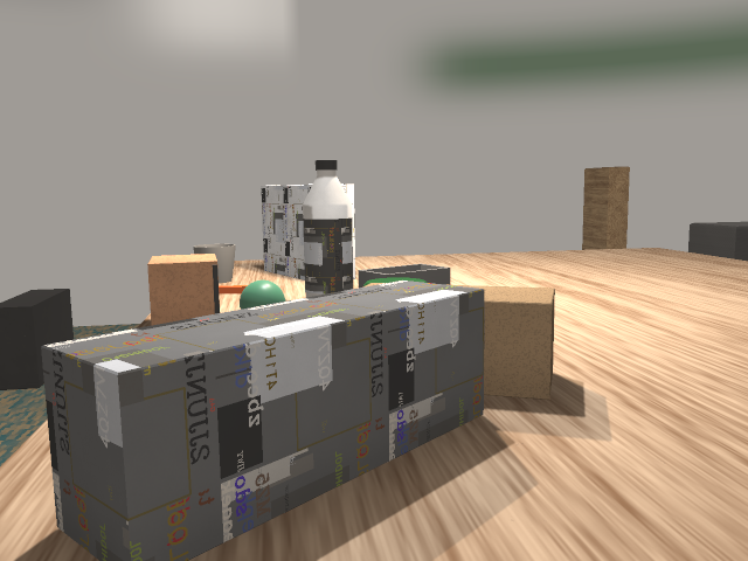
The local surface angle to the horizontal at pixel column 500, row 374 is 90 deg.
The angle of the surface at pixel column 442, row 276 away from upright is 0 deg.
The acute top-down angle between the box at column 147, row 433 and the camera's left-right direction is 48 deg.
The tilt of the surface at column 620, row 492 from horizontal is 0 deg.
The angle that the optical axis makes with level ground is 8 deg.
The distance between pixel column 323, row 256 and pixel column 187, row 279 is 0.206 m.
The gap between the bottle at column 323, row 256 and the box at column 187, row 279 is 0.130 m.
